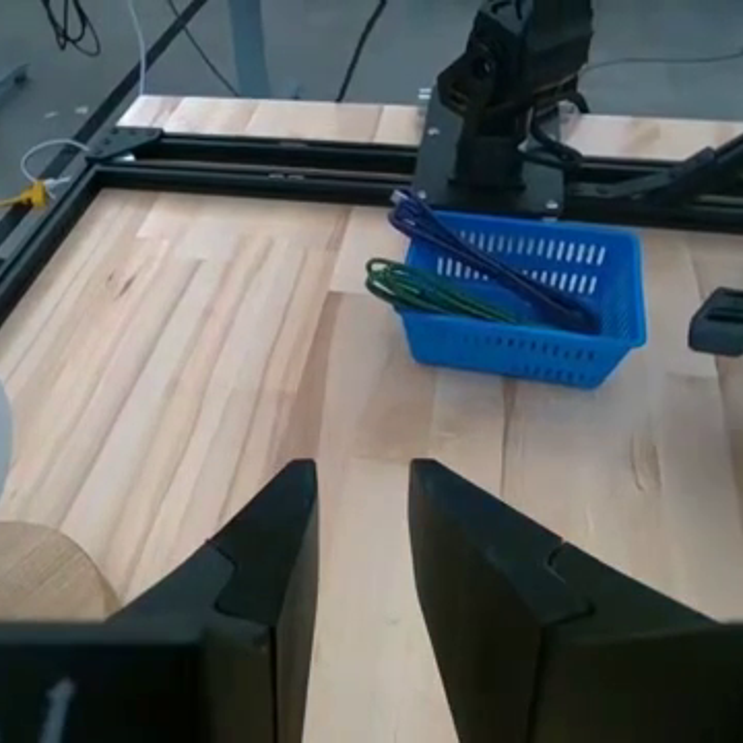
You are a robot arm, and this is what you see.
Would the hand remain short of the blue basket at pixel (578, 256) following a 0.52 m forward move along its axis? Nope.
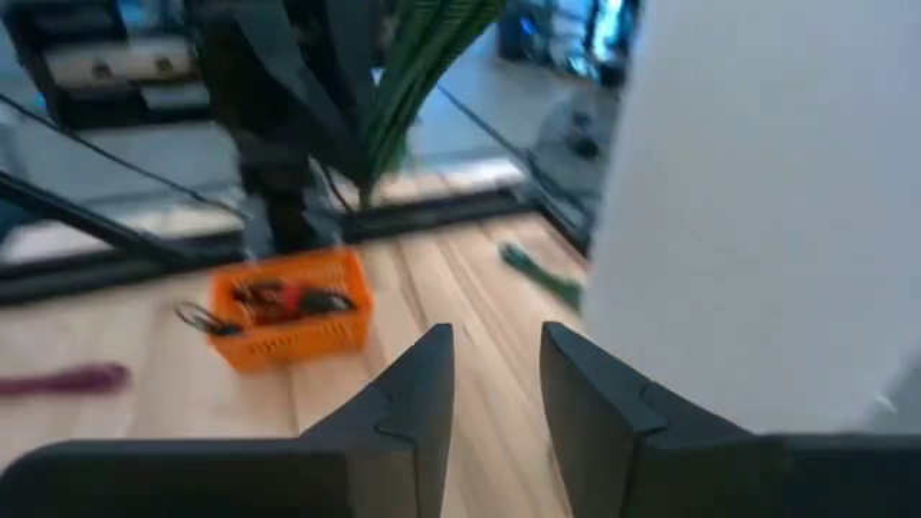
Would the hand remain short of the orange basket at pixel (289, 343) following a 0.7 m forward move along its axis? Nope.
